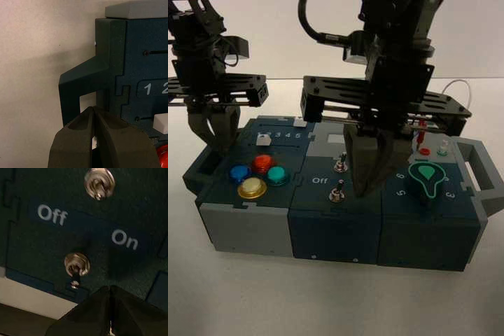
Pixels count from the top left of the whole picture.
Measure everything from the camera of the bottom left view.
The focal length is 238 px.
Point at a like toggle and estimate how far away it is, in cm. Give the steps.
Pixel: (99, 182)
Opposite edges: (91, 168), (106, 197)
Span in pixels = √((106 − 91)² + (197 − 168)²) = 33 px
Real span ≈ 1.6 cm
Depth = focal length × real span / span in pixels = 238 × 1.6 / 33 = 11.5 cm
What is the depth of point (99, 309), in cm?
10.2
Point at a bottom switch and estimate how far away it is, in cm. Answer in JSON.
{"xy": [76, 264], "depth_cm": 14.7}
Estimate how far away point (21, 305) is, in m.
0.181
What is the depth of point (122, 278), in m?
0.148
